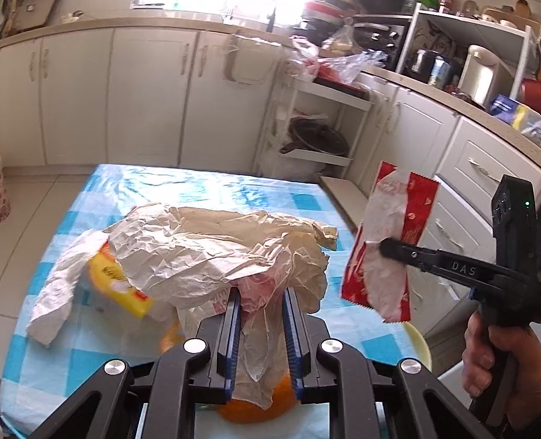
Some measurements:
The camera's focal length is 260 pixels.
How much distance lies between the yellow packet at column 118, row 285 and the blue checked table at column 303, row 197, point to point? Round it.
41 centimetres

How much distance lies between pixel column 206, row 48 and pixel column 303, row 415, point to point? Round it.
117 centimetres

How much distance lies between pixel column 154, row 191 and pixel column 472, row 172, point to point? Round it.
81 centimetres

How much distance lies between pixel column 288, row 3 and pixel column 133, row 19, point to point? Round it.
102 centimetres

Depth estimate for the yellow packet at column 118, row 285, please. Round it.
22 centimetres

